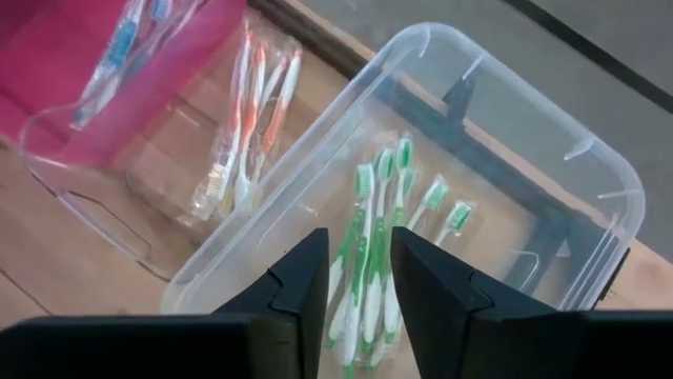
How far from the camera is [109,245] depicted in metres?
0.32

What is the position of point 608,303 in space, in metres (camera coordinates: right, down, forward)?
(0.271, 0.116, 0.336)

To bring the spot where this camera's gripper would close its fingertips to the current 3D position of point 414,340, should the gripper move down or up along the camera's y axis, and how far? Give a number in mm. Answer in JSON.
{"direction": "down", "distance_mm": 21}

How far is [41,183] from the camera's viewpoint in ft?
1.08

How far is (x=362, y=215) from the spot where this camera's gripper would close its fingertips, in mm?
222

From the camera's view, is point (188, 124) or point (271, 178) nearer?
point (271, 178)

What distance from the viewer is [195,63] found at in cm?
35.2

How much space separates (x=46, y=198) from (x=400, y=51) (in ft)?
1.15

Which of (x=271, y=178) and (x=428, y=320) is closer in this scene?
(x=428, y=320)

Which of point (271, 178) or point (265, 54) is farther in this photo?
point (265, 54)

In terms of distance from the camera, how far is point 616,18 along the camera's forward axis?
1413 mm

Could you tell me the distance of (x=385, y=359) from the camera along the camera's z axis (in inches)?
12.17

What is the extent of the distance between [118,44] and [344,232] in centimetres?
29.2

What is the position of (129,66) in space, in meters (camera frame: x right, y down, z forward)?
(-0.203, -0.118, 0.336)

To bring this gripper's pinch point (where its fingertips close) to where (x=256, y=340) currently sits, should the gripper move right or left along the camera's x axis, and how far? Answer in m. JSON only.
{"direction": "left", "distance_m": 0.018}

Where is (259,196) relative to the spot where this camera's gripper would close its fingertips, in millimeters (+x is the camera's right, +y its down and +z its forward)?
(-54, -13, 88)

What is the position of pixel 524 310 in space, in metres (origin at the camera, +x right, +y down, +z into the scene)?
(0.034, 0.022, 0.060)

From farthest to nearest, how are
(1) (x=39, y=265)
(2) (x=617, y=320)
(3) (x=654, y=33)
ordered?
(3) (x=654, y=33) > (1) (x=39, y=265) > (2) (x=617, y=320)

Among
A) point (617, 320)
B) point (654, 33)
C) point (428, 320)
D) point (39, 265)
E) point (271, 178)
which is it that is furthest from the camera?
point (654, 33)

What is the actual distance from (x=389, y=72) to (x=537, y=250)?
9.77 inches

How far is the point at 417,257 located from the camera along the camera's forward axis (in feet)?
0.27

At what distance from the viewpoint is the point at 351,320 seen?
0.30m

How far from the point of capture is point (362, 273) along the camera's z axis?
31.0cm

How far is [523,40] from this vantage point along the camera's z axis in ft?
4.49

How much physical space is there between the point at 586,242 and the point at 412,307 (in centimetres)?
32.9

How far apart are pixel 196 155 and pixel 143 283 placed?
0.427 feet

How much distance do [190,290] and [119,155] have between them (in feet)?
0.74
